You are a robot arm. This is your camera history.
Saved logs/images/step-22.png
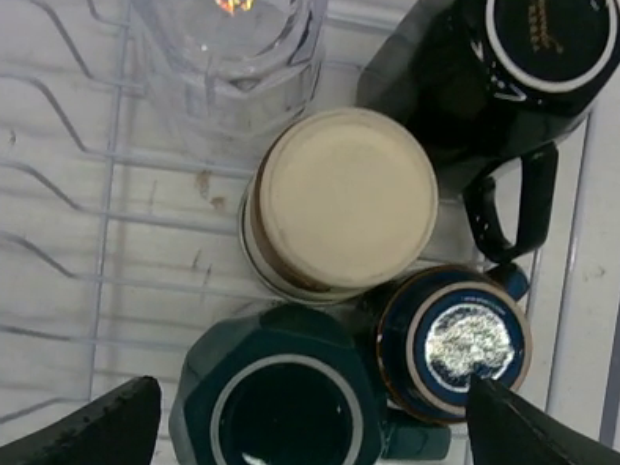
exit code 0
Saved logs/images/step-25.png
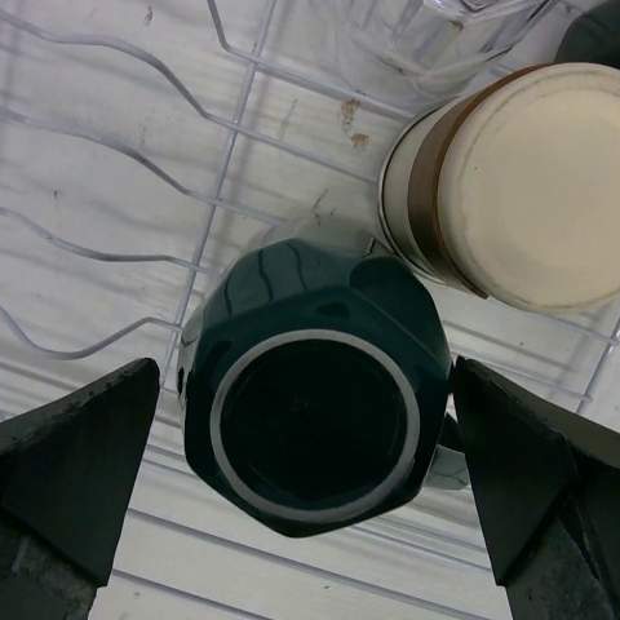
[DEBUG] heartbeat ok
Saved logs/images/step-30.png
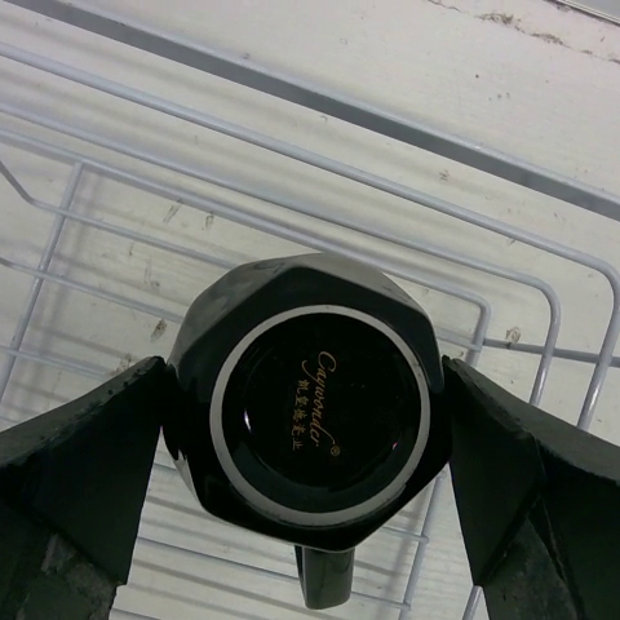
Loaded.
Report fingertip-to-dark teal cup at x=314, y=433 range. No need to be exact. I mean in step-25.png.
36 millimetres
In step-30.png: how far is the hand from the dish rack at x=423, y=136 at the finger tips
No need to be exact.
80 millimetres
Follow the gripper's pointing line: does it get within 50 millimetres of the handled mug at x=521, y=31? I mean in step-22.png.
no
